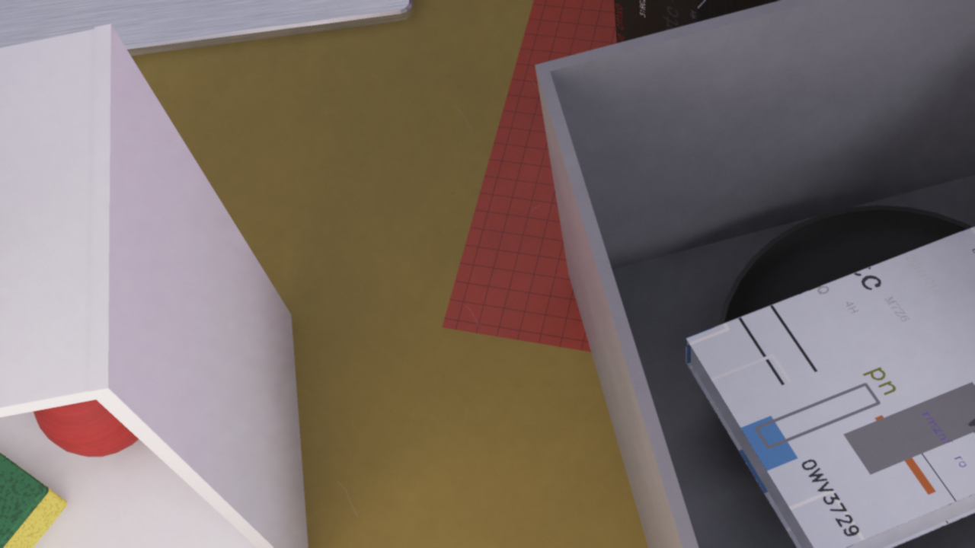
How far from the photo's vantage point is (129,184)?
1.757 ft

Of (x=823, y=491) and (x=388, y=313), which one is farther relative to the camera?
(x=388, y=313)

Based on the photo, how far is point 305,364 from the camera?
31.25 inches

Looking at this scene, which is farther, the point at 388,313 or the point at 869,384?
the point at 388,313

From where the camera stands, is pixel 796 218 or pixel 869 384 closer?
pixel 869 384

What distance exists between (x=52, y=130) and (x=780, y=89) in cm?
36.7

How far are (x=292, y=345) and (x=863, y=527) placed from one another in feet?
1.230

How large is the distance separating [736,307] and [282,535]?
11.50 inches

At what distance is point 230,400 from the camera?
629mm

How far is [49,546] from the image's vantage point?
0.750 metres

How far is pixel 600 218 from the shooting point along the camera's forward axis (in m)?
0.734

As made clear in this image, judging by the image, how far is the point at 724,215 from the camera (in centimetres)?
76.4

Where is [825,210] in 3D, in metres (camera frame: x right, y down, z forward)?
(0.215, -0.040, 0.787)

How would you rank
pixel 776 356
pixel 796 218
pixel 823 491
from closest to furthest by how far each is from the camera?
pixel 823 491
pixel 776 356
pixel 796 218

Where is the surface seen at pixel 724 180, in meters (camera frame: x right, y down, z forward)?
(0.139, -0.055, 0.728)

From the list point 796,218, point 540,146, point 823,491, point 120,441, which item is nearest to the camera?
point 823,491

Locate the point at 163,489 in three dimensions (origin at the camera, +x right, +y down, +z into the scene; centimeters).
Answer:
(-19.8, 13.2, 75.8)

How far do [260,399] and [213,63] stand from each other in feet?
1.092

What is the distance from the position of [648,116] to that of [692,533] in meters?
0.249

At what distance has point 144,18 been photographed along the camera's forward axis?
935 millimetres

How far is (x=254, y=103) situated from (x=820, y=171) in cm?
40.5

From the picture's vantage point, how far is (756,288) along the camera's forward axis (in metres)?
0.740

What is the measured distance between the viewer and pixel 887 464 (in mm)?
614
